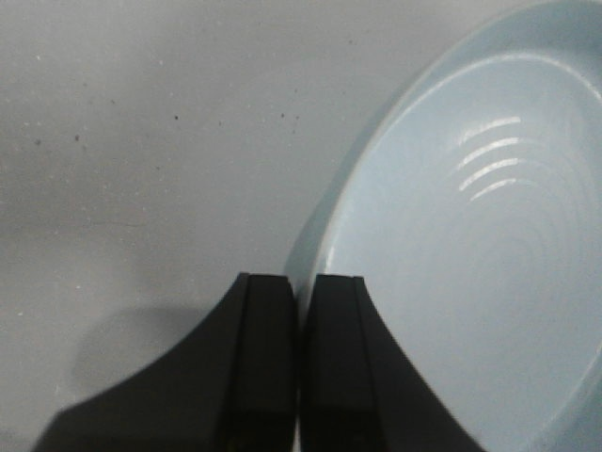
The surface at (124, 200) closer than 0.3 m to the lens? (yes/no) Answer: Yes.
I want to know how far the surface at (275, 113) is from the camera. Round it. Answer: The surface at (275, 113) sits 0.17 m from the camera.
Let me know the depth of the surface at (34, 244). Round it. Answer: The camera's distance to the surface at (34, 244) comes out to 0.15 m.
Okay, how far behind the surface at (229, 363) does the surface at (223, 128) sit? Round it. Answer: The difference in camera distance, the surface at (223, 128) minus the surface at (229, 363), is 0.09 m.
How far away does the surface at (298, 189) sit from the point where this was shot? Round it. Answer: Relative to the camera, the surface at (298, 189) sits at a depth of 0.18 m.
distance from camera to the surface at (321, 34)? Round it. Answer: The distance from the camera to the surface at (321, 34) is 0.18 m.
